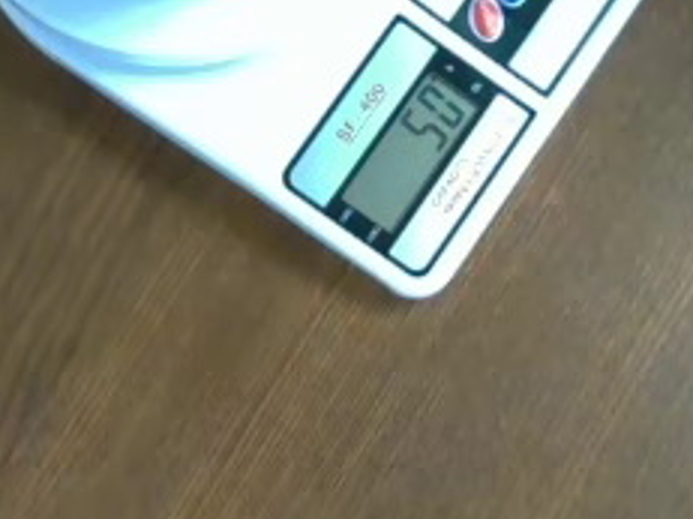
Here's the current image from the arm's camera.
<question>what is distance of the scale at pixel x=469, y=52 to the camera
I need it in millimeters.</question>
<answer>323 mm</answer>
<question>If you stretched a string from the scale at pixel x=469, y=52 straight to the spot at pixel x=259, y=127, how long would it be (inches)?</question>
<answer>2.9 in</answer>
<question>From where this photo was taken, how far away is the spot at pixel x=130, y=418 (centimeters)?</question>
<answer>32.3 cm</answer>
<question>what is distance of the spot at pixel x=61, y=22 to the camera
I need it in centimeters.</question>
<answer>31.1 cm</answer>
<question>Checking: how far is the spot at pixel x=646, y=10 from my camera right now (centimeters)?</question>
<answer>34.2 cm</answer>
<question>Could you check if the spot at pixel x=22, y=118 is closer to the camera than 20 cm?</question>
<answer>No</answer>
